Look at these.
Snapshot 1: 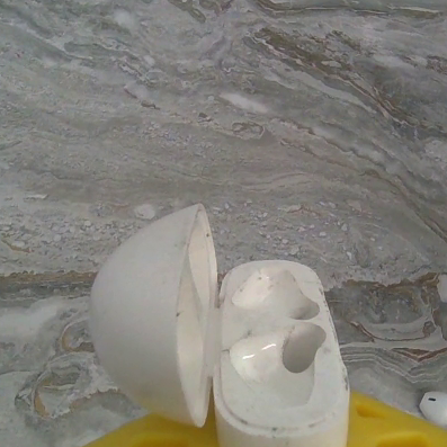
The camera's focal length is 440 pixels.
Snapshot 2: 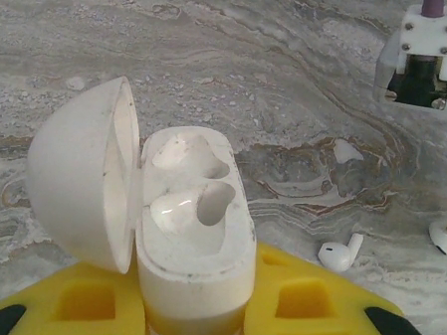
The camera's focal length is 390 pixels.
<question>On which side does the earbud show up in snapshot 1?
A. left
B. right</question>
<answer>B</answer>
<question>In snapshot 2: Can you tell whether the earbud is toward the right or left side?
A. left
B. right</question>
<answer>B</answer>
